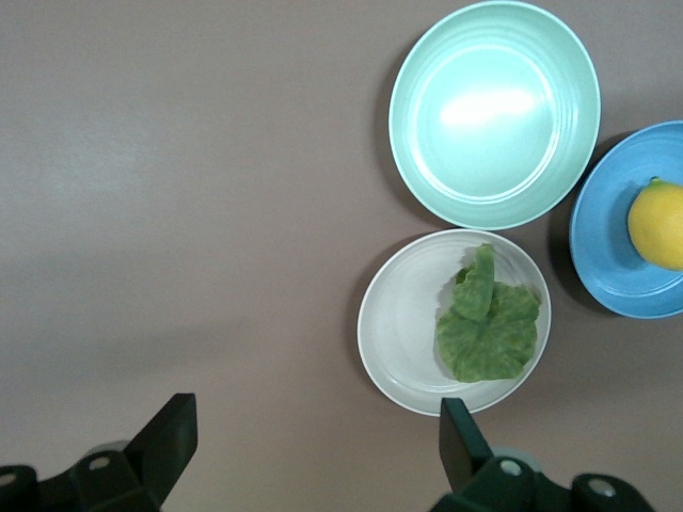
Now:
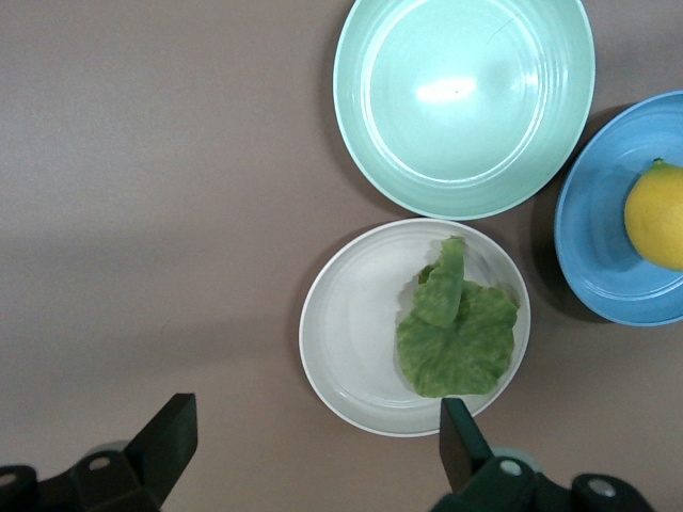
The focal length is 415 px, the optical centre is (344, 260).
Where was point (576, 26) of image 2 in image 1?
[584, 71]
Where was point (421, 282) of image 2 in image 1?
[458, 282]
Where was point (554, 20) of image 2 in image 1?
[566, 66]
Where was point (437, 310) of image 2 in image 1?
[472, 306]
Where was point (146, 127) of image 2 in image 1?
[232, 157]
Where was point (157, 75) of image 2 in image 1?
[242, 115]
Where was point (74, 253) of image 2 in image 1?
[169, 262]
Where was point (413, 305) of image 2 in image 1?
[452, 302]
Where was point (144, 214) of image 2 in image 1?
[228, 229]
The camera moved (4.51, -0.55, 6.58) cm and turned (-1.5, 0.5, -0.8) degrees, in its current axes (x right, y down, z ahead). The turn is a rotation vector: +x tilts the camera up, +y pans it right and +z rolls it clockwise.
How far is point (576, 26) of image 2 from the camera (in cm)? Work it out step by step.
In image 1: (584, 71)
Lens distortion: small
Corrected for the turn = (584, 71) rotated by (1.5, -0.5, 0.8) degrees = (585, 62)
Disparity in y = 62 − 26 = 36 px
Pixels from centre = 62 − 260 = -198 px
Depth = (focal length × move down − pixels from centre × move ahead) / disparity = (415 × (-0.55) − (-198) × 6.58) / 36 = (-228.25 − (-1302.84)) / 36 = 1074.59 / 36 = 29.8 cm
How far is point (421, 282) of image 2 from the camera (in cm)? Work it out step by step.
In image 1: (458, 282)
Lens distortion: small
Corrected for the turn = (458, 282) rotated by (1.5, -0.5, 0.8) degrees = (454, 273)
Disparity in x = 454 − 421 = 33 px
Pixels from centre = 454 − 344 = 110 px
Depth = (focal length × move right − pixels from centre × move ahead) / disparity = (415 × 4.51 − 110 × 6.58) / 33 = (1871.65 − 723.8) / 33 = 1147.85 / 33 = 34.8 cm
